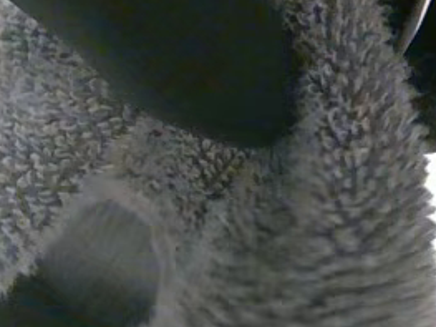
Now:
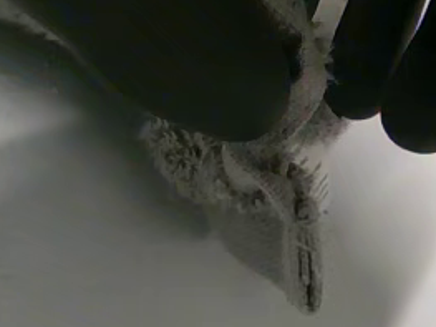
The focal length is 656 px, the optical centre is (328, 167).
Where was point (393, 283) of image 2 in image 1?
out of view
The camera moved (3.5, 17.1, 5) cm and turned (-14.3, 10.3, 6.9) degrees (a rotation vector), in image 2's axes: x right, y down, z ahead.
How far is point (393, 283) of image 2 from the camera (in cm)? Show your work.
Same point in image 1: out of view, so can't triangulate
Depth by eye ≈ 19.0 cm
